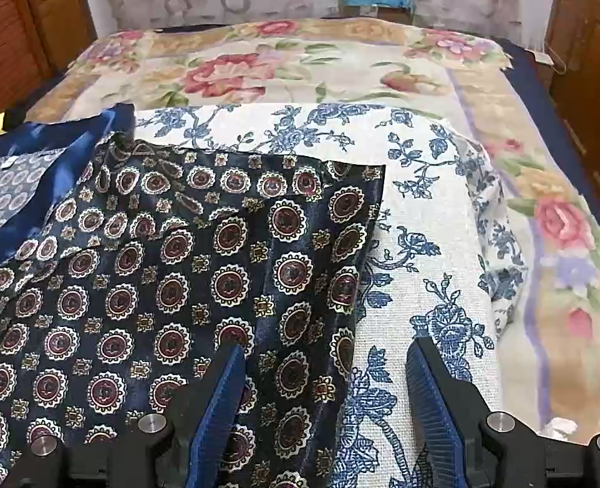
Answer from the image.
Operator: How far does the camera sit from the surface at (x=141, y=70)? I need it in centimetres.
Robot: 99.2 centimetres
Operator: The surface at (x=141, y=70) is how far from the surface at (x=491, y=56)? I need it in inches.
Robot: 40.2 inches
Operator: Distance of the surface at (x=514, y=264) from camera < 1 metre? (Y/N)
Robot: Y
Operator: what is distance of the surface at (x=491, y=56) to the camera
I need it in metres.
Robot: 0.904 metres
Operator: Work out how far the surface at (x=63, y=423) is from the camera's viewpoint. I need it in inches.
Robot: 4.4 inches
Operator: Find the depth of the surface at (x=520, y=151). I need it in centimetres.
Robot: 60.8 centimetres
